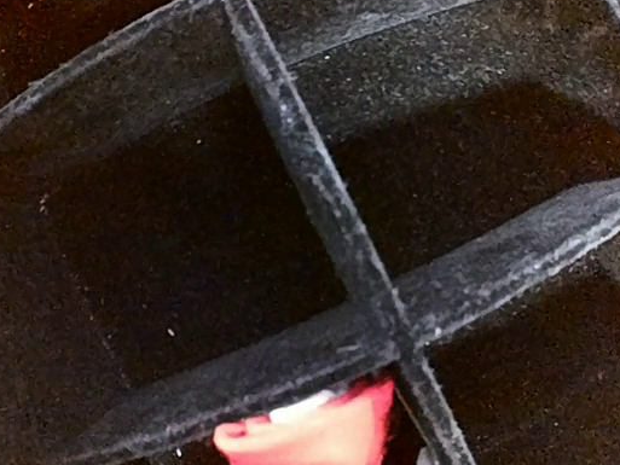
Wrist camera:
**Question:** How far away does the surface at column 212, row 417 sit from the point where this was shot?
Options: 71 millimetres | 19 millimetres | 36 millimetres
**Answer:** 71 millimetres

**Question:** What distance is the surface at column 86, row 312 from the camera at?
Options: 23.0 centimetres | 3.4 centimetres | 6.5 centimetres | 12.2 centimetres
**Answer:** 12.2 centimetres

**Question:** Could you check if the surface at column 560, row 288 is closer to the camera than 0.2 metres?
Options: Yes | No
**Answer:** Yes

